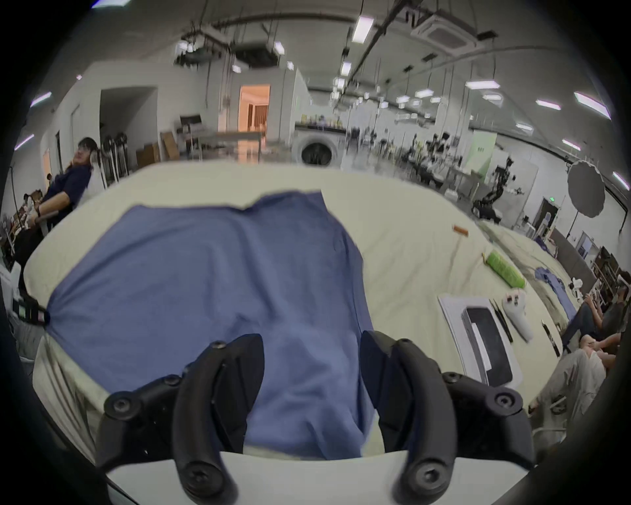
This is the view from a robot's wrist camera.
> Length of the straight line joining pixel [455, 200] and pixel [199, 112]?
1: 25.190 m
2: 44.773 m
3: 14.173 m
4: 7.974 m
4
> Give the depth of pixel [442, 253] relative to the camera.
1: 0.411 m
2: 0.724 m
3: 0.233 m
1
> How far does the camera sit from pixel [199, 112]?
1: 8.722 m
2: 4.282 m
2
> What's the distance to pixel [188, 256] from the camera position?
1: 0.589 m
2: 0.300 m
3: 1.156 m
2
